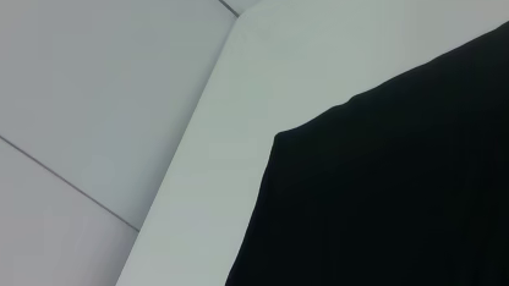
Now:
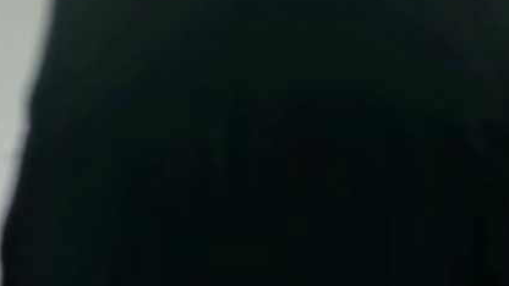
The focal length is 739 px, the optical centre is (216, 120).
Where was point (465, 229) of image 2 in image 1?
out of view
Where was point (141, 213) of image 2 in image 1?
out of view
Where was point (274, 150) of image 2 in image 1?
out of view
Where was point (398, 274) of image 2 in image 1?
out of view
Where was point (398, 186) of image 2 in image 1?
out of view
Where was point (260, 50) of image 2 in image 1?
out of view
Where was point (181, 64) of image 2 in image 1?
[415, 285]
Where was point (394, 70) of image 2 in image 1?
out of view
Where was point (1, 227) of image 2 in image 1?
out of view
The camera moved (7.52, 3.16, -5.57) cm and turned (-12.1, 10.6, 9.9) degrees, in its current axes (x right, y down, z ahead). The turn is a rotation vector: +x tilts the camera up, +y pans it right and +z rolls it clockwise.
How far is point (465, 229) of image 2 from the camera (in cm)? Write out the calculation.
Same point in image 1: out of view, so can't triangulate
Depth: about 36.2 cm
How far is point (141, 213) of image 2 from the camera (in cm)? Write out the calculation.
Same point in image 1: out of view, so can't triangulate
Depth: about 56.4 cm
